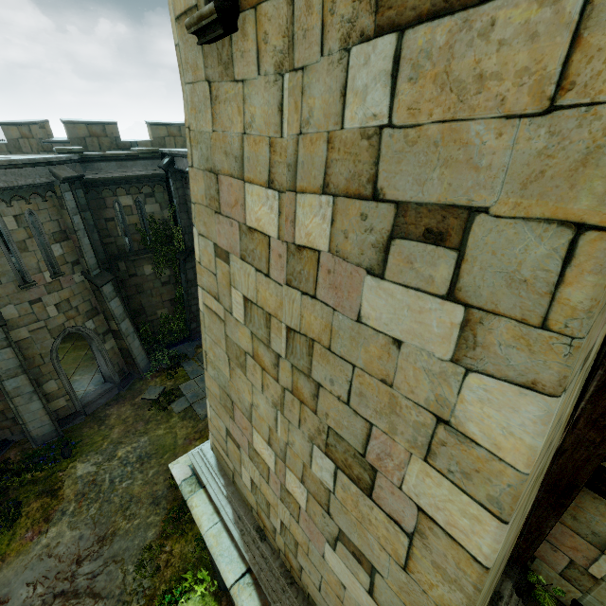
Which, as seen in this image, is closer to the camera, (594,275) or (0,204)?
(594,275)

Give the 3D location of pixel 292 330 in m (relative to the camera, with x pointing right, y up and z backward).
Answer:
(-0.09, -0.24, -2.61)

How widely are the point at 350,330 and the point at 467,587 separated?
169 cm

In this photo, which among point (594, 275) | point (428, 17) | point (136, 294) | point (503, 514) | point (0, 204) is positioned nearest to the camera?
point (594, 275)

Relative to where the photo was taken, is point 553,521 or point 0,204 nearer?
point 553,521

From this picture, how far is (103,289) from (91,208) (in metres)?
3.55

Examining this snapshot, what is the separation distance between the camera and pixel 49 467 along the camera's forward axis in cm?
1148

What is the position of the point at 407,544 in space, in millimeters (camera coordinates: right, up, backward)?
(746, -1725, -2160)

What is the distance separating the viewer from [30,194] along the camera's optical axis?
425 inches

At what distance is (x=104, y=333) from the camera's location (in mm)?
14312

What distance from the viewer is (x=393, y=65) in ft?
4.61

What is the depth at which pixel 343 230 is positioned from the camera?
1888 millimetres

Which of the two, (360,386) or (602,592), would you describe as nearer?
(360,386)

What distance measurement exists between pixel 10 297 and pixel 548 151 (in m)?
15.3

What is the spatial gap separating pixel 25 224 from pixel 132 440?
9.17 meters

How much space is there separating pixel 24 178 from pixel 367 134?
13.7 m

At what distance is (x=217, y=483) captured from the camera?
5.30 metres

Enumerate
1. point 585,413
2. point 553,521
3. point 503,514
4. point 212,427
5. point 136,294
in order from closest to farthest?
point 503,514 → point 585,413 → point 553,521 → point 212,427 → point 136,294

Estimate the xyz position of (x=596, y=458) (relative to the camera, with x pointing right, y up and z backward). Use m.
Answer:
(2.95, -1.57, -3.04)

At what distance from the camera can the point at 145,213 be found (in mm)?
15141

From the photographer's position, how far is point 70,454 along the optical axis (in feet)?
38.8

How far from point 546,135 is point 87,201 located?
16.2m

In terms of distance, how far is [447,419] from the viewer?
5.43 ft
